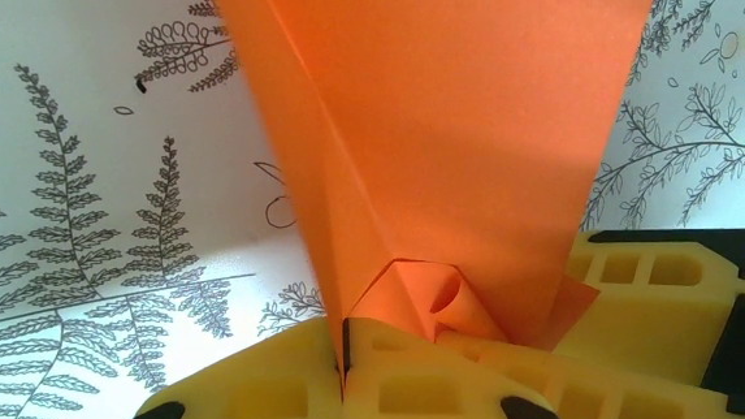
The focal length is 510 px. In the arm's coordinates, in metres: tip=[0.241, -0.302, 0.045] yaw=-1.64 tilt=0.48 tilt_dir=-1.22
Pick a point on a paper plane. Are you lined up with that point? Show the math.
Paper plane: pixel (459, 39)
Going straight down, the gripper lands at: (285, 272)
Offset right in the image ≈ 0.030 m
Offset up in the image ≈ 0.053 m
Image right, in the arm's axes = (cos(yaw), sin(yaw)) = (cos(-1.64), sin(-1.64)) = (-0.069, -0.998)
Image up, in the arm's axes = (-sin(yaw), cos(yaw)) = (0.998, -0.069)
Move = offset right · image right + offset up · image up = 0.030 · (-0.069, -0.998) + 0.053 · (0.998, -0.069) = (0.051, -0.034) m
Goal = tip + move = (0.241, -0.302) + (0.051, -0.034) = (0.292, -0.336) m
Distance to move = √(0.051² + (-0.034)²) = 0.061 m
Lined up (within 0.02 m)? 0.061 ≥ 0.02, so no
